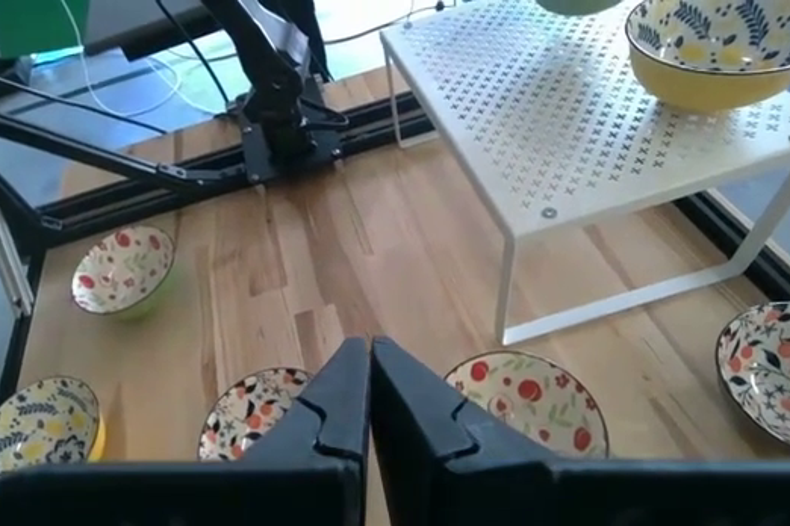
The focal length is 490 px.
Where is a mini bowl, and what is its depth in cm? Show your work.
Position in the image: (126, 266)
Opposite edges: (101, 315), (145, 227)
Size in the image = sqrt((145 - 101)^2 + (315 - 227)^2) = 98 px
Physical size ≈ 11.3 cm
Distance = focal length * physical size / size in the image = 490 * 11.3 / 98 = 56.5 cm
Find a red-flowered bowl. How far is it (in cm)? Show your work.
Position in the image: (758, 345)
Opposite edges: (758, 306), (758, 425)
Size in the image = 425 - 306 = 119 px
Physical size ≈ 8.8 cm
Distance = focal length * physical size / size in the image = 490 * 8.8 / 119 = 36.2 cm
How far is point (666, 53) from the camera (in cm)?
37.4
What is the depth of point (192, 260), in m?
0.59
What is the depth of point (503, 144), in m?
0.39
